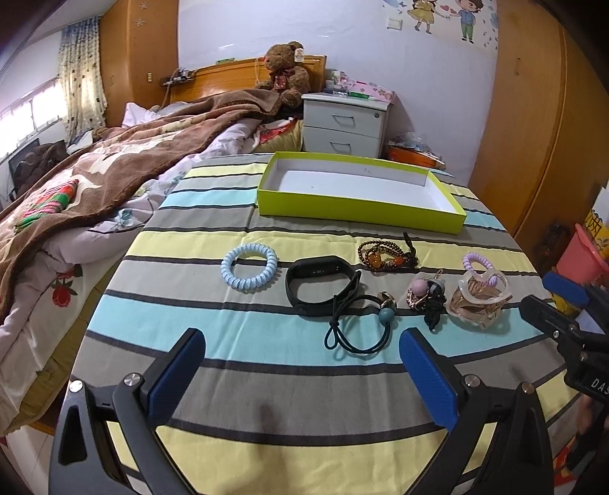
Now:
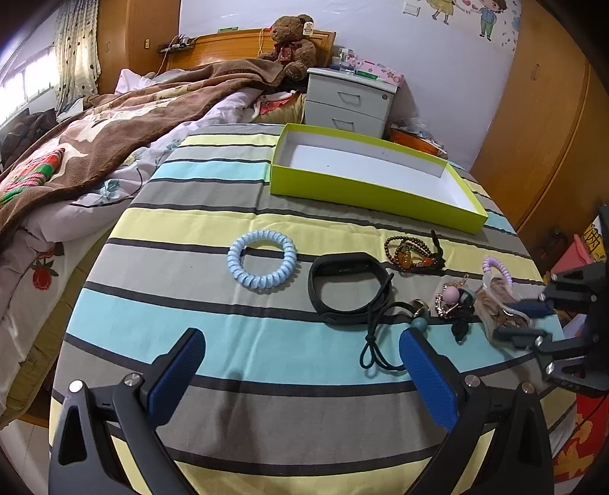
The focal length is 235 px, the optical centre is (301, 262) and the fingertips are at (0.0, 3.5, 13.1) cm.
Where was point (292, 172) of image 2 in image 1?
[279, 194]
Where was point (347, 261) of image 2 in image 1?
[318, 264]
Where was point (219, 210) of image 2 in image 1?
[216, 230]
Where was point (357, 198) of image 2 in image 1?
[338, 212]
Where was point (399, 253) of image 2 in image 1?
[369, 254]
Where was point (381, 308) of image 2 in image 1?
[346, 300]
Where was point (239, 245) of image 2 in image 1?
[231, 257]
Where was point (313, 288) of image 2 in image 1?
[287, 286]
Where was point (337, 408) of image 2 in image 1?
[306, 385]
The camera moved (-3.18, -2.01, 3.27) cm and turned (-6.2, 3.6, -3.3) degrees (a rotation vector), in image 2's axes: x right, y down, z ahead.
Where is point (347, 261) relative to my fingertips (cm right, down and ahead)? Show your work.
Match in image 1: (318, 264)
Lens distortion: small
Corrected for the turn = (318, 264) rotated by (6.2, -3.6, 3.3) degrees = (304, 239)
Disparity in x = 304 - 347 = -43 px
Pixels from centre = 304 - 301 = 3 px
Depth = (focal length × move right - pixels from centre × move ahead) / disparity = (235 × (-3.18) - 3 × 3.27) / (-43) = (-747.3 - 9.81) / (-43) = -757.11 / (-43) = 17.6 cm
Right of the camera = (x - centre x) × depth / focal length = (347 - 301) × 17.6 / 235 = 3.4 cm
Down from the camera = (y - centre y) × depth / focal length = (261 - 262) × 17.6 / 235 = -0.1 cm
From the fingertips = (right, down, depth) - fingertips = (3.4, -0.1, 17.6) - (0.0, 3.5, 13.1) = (3.4, -3.6, 4.5) cm
Would closing now pinch that exact spot? no
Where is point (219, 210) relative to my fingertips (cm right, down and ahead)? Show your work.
Match in image 1: (216, 230)
Lens distortion: small
Corrected for the turn = (216, 230) rotated by (6.2, -3.6, 3.3) degrees = (200, 197)
Disparity in x = 200 - 219 = -19 px
Pixels from centre = 200 - 301 = -101 px
Depth = (focal length × move right - pixels from centre × move ahead) / disparity = (235 × (-3.18) - (-101) × 3.27) / (-19) = (-747.3 - (-330.27)) / (-19) = -417.03 / (-19) = 21.9 cm
Right of the camera ≈ -8.1 cm
Down from the camera ≈ -5.1 cm
From the fingertips = (right, down, depth) - fingertips = (-8.1, -5.1, 21.9) - (0.0, 3.5, 13.1) = (-8.1, -8.6, 8.8) cm
Would closing now pinch that exact spot? no
